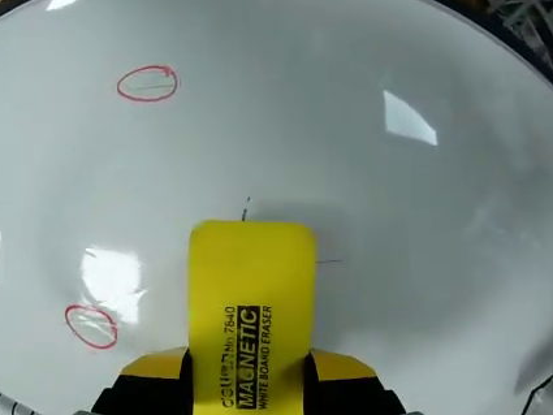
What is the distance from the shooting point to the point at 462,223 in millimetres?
158

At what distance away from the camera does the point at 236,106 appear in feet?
0.495

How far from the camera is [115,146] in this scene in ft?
0.465

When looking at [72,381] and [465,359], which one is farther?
[465,359]

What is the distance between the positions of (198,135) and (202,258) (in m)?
0.082

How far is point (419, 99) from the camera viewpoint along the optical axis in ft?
0.540

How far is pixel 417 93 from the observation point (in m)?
0.165

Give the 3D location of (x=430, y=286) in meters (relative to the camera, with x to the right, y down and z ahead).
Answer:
(0.100, 0.048, 0.152)

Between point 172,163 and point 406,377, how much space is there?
202mm

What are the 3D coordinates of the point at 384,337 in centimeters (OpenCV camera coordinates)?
(6.8, 7.7, 14.5)

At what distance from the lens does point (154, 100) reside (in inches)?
5.79

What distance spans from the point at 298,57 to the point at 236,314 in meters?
0.153

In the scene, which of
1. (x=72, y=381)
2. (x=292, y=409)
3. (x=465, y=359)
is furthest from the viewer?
(x=465, y=359)

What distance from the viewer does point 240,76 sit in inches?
6.04

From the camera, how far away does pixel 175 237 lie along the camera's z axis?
14.0 centimetres

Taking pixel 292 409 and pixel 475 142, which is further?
pixel 475 142

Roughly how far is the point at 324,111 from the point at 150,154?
0.343ft

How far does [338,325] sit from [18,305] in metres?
0.222

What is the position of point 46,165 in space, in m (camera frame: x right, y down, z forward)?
(-0.153, -0.033, 0.136)

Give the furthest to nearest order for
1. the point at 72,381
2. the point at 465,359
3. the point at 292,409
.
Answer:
the point at 465,359 → the point at 72,381 → the point at 292,409

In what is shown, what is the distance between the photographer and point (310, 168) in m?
0.151

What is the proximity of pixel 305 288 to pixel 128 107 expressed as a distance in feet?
0.480
